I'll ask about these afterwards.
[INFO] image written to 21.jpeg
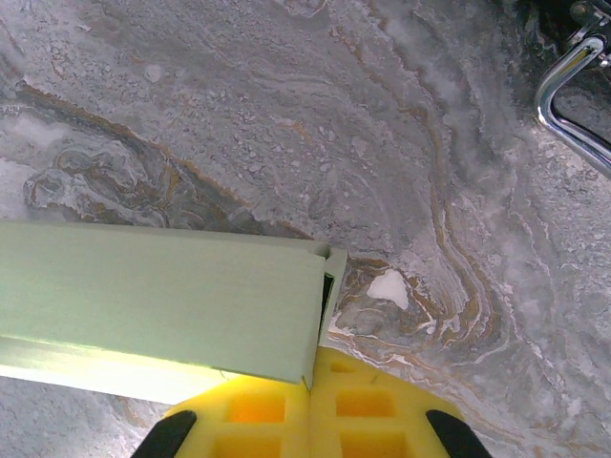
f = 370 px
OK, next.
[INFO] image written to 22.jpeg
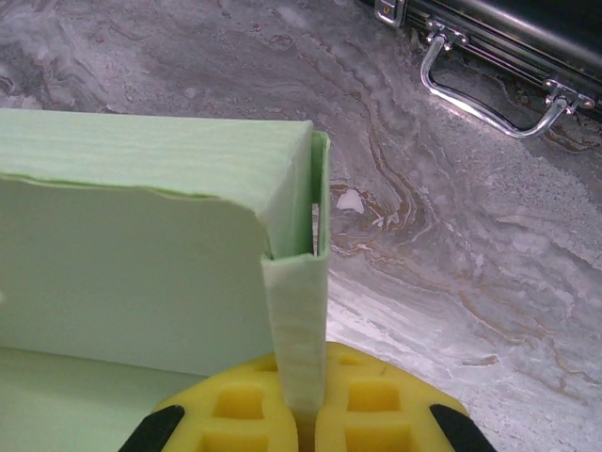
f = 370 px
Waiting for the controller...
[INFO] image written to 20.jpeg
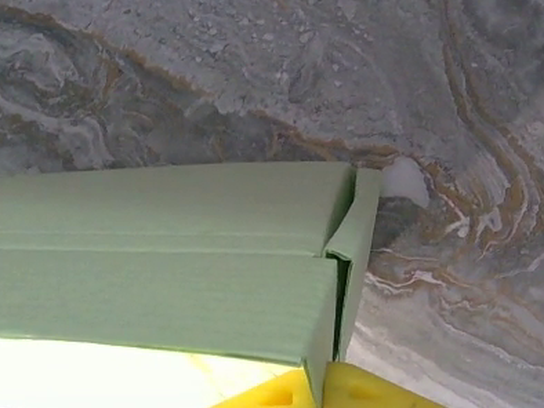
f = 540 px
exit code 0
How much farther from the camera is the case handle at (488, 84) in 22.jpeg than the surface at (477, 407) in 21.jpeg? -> 101 mm
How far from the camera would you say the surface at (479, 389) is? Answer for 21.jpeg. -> About 187 mm
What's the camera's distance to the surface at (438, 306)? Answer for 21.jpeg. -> About 190 mm
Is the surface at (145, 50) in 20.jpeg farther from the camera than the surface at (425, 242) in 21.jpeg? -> Yep
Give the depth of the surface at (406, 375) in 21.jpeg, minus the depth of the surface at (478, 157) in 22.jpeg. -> -88 mm
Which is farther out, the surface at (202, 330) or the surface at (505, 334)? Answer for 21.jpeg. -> The surface at (505, 334)
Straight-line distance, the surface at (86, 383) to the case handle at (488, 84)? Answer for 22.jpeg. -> About 324 mm
